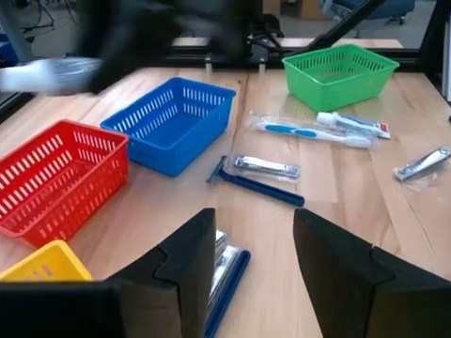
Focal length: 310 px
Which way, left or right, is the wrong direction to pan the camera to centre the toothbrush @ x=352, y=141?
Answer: Left
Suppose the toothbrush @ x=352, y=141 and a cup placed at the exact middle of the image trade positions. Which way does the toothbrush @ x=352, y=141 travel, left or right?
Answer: Left
